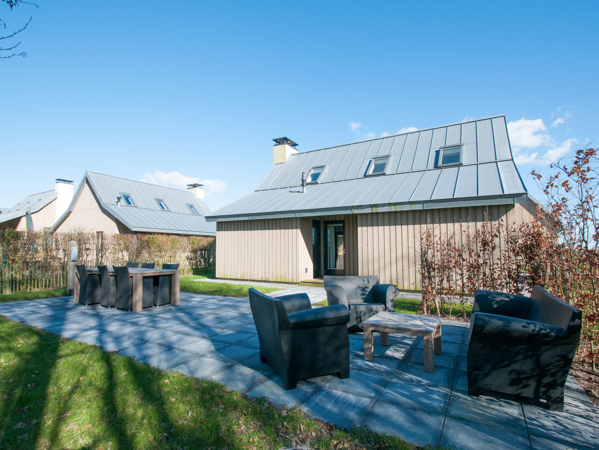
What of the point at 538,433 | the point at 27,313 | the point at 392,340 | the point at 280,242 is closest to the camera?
the point at 538,433

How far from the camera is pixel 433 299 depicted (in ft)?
20.5

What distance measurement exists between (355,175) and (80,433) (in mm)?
11122

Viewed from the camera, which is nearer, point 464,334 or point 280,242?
point 464,334

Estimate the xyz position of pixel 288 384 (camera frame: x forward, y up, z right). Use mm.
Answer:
(2945, -1490, -105)

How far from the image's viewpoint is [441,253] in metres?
6.75

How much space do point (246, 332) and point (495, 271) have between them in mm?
4988

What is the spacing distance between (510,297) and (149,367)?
439 cm

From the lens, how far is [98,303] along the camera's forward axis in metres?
7.60

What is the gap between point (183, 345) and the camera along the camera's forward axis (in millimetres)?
4309

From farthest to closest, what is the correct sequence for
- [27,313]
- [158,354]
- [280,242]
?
[280,242]
[27,313]
[158,354]

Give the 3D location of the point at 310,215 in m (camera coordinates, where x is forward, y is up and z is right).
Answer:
(10.24, 0.32, 0.35)

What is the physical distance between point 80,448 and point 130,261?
13046 millimetres

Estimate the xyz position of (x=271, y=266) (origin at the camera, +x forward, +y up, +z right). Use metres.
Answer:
(11.45, -1.49, -1.00)

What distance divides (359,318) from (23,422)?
3.83m

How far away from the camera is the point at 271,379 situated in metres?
3.22

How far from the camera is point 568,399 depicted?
2.81 m

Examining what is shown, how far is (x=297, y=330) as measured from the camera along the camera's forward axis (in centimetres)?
302

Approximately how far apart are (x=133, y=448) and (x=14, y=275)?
987cm

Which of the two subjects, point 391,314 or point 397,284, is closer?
point 391,314

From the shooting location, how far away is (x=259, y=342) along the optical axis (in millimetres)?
3904

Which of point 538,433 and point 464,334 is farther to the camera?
point 464,334

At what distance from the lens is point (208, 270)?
16141 mm
